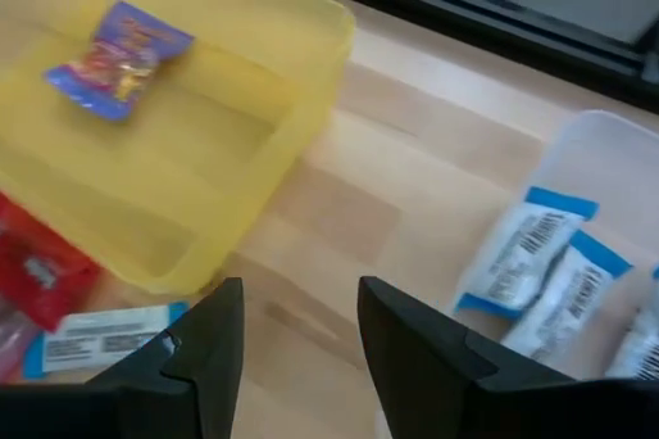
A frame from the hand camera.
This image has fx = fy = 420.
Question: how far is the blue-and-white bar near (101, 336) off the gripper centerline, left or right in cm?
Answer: 10.4 left

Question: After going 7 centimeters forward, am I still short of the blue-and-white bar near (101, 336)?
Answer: Yes.

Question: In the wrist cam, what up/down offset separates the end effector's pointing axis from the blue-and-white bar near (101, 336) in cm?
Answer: 7.9 down

